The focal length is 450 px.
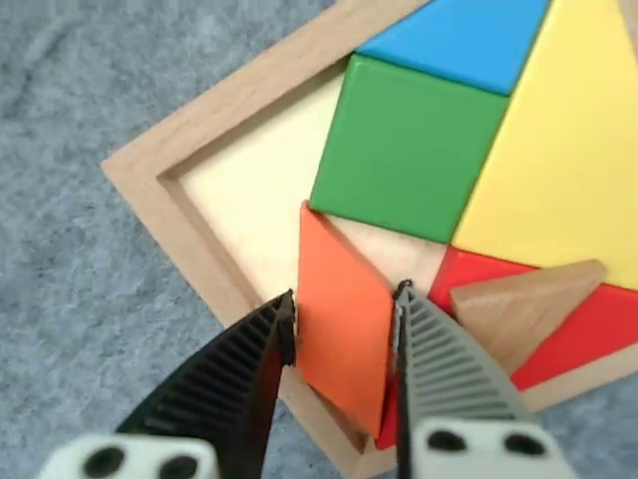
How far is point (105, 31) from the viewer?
10.2 cm

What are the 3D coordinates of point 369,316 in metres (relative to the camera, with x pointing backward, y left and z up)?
(-0.120, -0.013, -0.021)

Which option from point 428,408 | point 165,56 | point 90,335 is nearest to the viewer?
point 428,408

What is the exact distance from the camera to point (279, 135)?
0.108 meters

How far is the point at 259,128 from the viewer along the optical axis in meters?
0.107

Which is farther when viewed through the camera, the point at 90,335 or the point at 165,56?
the point at 90,335

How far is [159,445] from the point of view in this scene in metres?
0.074

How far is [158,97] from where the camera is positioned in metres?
0.107

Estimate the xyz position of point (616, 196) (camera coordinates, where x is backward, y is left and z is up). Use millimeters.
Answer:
(-103, -68, 10)

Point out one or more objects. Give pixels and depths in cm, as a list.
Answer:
- tilted orange parallelogram (345, 288): 11.8 cm
- green square (414, 149): 9.9 cm
- big yellow triangle (567, 159): 10.0 cm
- bare-wood triangle (523, 305): 10.7 cm

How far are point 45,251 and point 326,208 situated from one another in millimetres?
78

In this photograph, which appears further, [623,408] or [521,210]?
[623,408]

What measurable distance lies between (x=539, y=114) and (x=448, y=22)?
2.8 cm

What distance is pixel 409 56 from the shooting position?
0.093 meters

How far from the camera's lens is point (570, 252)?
0.354ft

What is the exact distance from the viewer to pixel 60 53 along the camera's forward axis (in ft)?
0.339

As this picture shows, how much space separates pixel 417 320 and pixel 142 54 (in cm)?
8.9

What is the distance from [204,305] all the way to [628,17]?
4.74 inches
